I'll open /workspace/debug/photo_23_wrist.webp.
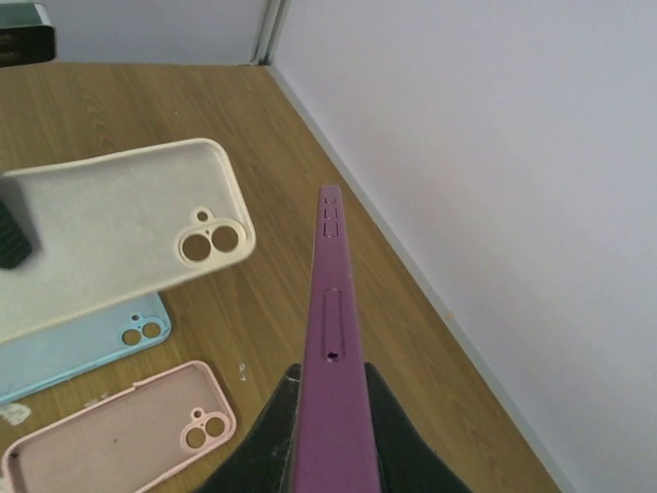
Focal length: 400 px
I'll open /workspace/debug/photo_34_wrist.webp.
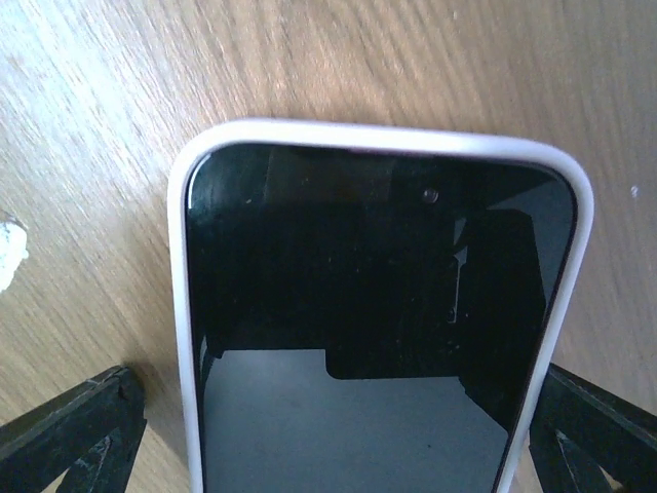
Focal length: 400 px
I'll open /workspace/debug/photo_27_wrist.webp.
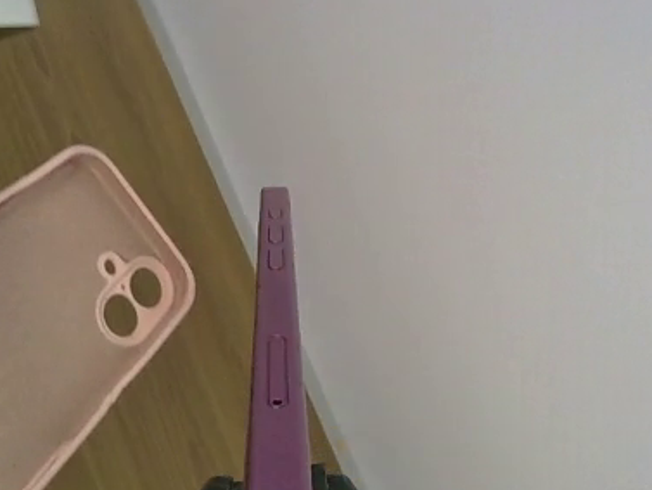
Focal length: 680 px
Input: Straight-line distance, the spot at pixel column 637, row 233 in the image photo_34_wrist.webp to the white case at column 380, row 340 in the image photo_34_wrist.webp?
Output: 0.060 metres
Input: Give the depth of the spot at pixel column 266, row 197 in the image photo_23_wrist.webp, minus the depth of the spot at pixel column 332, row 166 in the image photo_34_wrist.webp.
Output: 0.445 metres
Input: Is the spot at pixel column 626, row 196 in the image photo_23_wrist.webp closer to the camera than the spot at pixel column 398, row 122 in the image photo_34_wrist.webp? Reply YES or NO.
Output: NO
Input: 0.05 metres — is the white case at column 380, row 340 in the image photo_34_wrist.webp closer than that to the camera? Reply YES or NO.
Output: NO
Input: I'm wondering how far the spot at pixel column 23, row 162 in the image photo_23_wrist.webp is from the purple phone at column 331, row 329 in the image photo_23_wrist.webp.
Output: 0.471 metres
